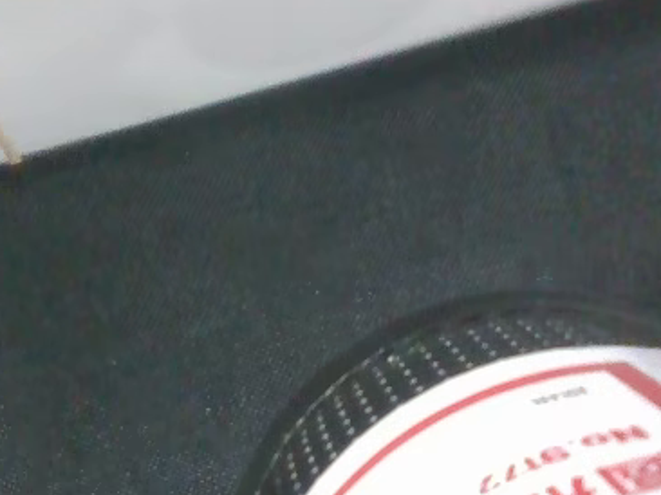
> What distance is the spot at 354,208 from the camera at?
393 mm
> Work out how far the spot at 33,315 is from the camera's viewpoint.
372 mm
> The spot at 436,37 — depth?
409 mm
